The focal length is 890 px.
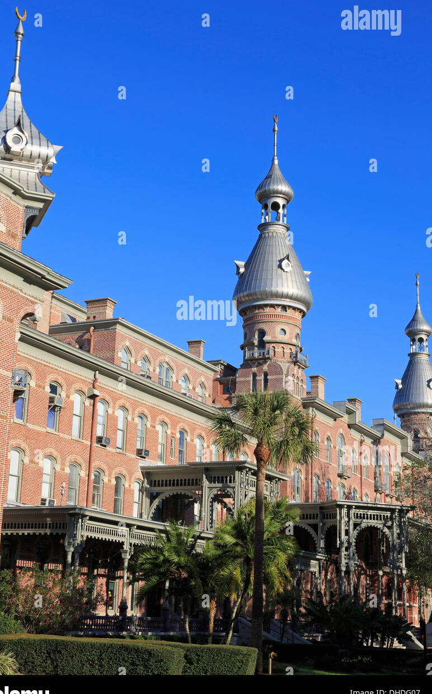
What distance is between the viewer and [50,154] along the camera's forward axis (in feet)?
133

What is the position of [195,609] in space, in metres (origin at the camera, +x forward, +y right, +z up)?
(40.72, -0.93, -12.00)

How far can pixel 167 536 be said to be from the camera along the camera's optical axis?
2907 cm

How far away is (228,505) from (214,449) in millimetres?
10705

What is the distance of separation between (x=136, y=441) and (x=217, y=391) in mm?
24277

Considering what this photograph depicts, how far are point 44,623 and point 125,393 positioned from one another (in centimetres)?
1735

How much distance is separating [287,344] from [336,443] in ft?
29.1

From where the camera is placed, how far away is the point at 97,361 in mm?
40642

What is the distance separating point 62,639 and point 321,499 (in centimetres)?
4281

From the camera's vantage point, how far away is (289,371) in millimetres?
64459

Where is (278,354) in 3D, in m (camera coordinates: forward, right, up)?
(67.82, 4.78, -0.55)

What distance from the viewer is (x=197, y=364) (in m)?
56.3

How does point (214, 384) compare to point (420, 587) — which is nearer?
point (420, 587)

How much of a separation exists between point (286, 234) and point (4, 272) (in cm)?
4800

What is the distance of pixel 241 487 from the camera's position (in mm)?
40869

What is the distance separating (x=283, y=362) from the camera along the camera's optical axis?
216 ft

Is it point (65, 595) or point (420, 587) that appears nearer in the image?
point (65, 595)

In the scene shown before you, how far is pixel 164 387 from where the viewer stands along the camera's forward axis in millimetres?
45938

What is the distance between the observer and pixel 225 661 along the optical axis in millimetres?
20255

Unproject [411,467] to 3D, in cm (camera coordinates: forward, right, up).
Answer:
(5889, 1290, -795)
